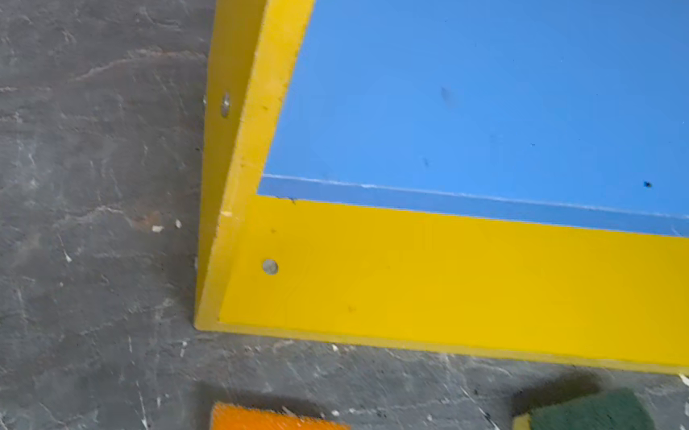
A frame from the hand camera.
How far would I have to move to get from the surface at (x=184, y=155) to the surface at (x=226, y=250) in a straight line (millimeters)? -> Roughly 151 millimetres
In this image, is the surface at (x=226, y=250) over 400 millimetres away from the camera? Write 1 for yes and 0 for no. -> 0
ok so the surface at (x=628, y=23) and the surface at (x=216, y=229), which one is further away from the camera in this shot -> The surface at (x=628, y=23)
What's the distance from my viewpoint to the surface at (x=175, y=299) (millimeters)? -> Roughly 311 millimetres
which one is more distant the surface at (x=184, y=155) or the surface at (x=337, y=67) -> The surface at (x=184, y=155)
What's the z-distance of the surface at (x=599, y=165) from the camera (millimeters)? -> Roughly 249 millimetres
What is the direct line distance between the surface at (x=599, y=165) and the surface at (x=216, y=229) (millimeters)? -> Roughly 151 millimetres
